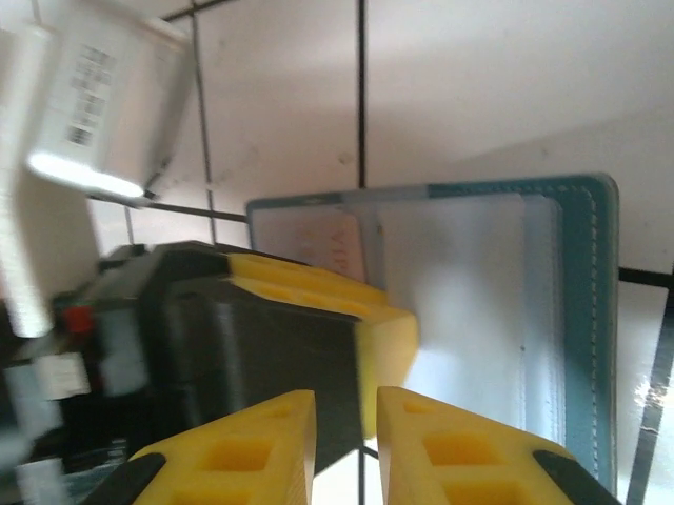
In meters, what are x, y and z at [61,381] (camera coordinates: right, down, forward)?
(-0.054, 0.025, 0.081)

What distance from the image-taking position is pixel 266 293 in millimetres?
114

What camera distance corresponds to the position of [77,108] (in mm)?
83

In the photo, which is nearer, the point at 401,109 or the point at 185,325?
the point at 185,325

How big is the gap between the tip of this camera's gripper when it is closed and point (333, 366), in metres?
0.016

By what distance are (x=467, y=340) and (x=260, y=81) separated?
0.137 metres

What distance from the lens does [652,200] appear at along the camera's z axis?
10.5 centimetres

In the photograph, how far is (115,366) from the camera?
89 millimetres

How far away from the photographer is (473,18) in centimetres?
12.3

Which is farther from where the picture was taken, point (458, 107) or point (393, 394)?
point (458, 107)

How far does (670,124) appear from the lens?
100 millimetres

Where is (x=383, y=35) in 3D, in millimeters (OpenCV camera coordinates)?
(16, -76, 142)

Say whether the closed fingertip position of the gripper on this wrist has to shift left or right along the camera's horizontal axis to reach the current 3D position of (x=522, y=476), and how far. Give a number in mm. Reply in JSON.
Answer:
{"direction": "right", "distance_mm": 23}

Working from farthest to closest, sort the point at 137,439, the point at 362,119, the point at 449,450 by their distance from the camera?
the point at 362,119 > the point at 137,439 > the point at 449,450

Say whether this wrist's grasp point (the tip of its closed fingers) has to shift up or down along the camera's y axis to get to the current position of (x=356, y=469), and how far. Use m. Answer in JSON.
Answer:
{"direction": "down", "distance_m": 0.067}

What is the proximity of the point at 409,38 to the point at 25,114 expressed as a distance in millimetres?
111

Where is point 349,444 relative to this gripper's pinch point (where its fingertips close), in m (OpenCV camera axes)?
(0.001, 0.017, 0.020)

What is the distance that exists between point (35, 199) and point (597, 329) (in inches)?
5.77

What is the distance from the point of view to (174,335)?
3.83 inches

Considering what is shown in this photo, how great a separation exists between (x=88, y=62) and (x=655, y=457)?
0.174 m

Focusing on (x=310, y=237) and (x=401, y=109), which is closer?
(x=401, y=109)

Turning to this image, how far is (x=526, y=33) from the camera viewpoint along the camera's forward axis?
11.5cm

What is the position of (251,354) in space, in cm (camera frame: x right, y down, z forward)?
(-2.0, 2.3, 10.0)

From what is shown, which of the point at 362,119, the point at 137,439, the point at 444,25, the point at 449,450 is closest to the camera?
the point at 449,450

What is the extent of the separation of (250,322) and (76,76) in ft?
0.205

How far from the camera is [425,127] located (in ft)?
0.458
